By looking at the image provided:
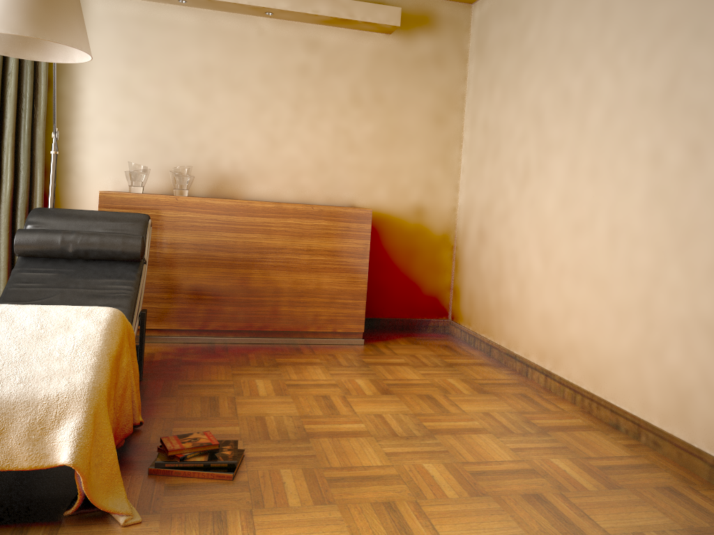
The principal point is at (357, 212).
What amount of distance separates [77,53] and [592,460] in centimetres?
257

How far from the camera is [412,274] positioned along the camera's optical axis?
4.57m

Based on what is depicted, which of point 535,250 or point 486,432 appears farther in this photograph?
point 535,250

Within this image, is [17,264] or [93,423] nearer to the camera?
[93,423]

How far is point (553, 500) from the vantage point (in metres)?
2.03

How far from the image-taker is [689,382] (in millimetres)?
2389

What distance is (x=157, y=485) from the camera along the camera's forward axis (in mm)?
1944

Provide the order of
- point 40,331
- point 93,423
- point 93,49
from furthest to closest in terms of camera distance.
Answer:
point 93,49, point 40,331, point 93,423

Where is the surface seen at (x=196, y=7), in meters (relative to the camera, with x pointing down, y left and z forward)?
(-1.37, 1.07, 4.13)

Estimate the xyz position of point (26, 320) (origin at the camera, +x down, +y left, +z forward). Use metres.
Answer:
(0.34, 1.04, 1.95)

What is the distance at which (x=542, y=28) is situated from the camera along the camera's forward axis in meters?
3.62

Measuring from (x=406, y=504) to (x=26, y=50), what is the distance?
7.19ft

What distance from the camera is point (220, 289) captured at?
3.81 m

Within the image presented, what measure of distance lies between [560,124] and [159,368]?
8.24 feet

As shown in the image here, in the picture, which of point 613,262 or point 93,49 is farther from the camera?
point 93,49

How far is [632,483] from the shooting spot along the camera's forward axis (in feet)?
7.22

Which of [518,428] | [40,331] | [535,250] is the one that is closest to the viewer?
[40,331]

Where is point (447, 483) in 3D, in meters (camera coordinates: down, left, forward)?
(0.93, -0.31, 2.10)

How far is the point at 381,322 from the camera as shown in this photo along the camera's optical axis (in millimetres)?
4527

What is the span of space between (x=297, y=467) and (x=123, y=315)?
815mm

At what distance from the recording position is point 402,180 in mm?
4533

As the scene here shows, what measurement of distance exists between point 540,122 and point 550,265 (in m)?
0.84

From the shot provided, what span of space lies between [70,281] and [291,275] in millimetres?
1410
